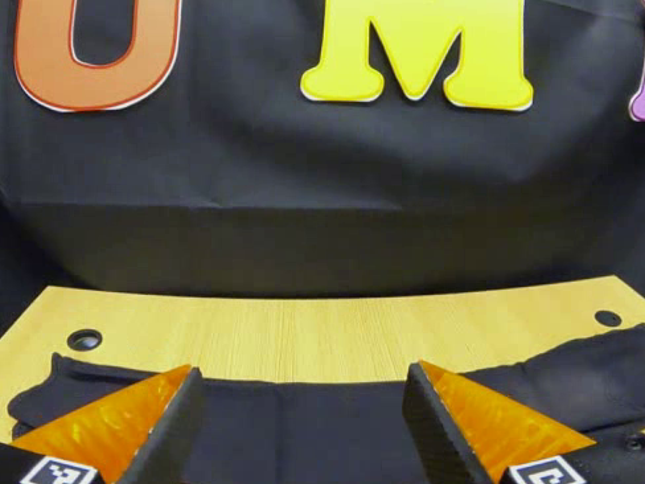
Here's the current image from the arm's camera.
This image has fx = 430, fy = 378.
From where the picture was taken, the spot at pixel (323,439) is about forty-three centimetres away.
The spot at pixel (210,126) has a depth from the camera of fifty-three centimetres.
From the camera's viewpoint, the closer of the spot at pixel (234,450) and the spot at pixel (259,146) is the spot at pixel (234,450).
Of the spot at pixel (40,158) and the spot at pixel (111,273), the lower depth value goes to the spot at pixel (40,158).
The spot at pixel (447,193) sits sixty-two centimetres from the camera.
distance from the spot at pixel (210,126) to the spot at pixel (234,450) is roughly forty-five centimetres
